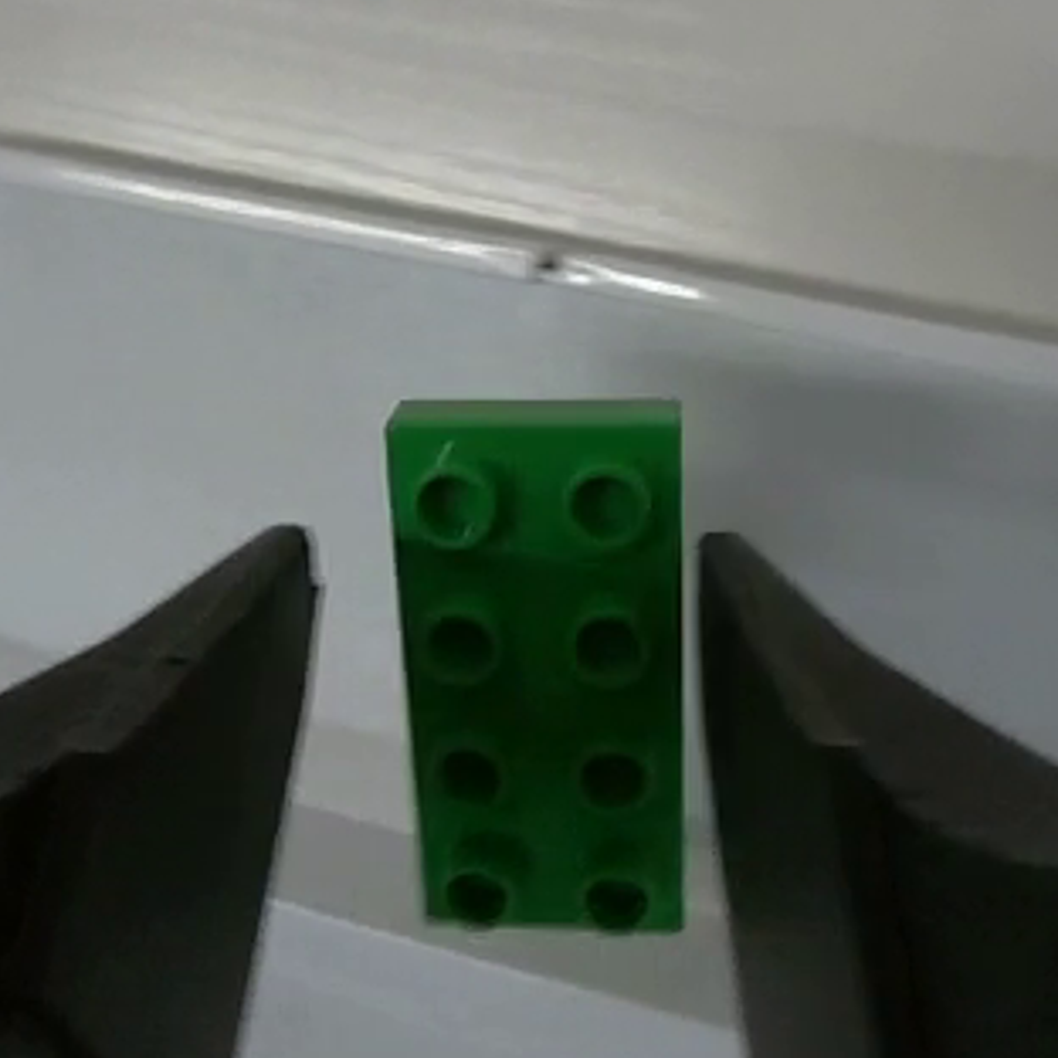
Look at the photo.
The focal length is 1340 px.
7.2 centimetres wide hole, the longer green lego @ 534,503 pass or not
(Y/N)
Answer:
Y
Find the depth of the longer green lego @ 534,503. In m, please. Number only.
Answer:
0.142
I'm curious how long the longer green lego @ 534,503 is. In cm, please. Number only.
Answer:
6.0
